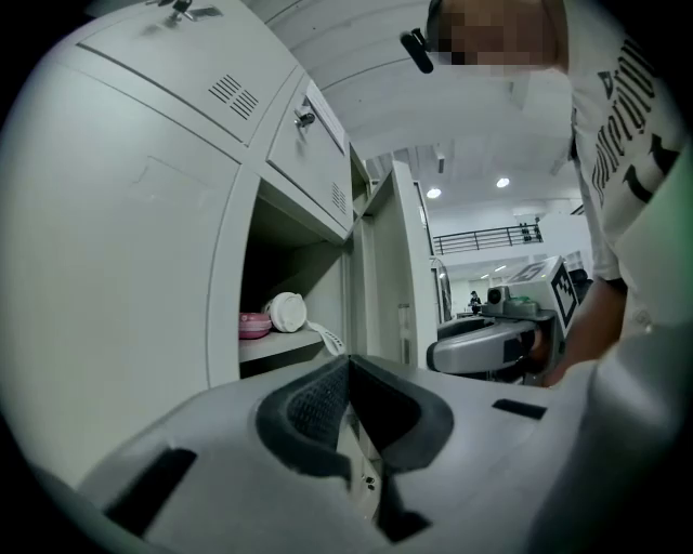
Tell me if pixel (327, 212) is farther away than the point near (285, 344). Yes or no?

Yes

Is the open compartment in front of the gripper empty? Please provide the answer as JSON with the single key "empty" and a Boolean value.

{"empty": false}

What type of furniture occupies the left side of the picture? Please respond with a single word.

Locker

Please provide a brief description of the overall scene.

A wide-angle view shows a gripper positioned before a set of pale metal lockers, one of which is open and contains a white object and a pink object. A person in a white shirt with dark lettering stands on the right, beside another gripper device bearing black-and-white square markers. The background shows a bright indoor space with ceiling lights and a raised level with a dark railing.

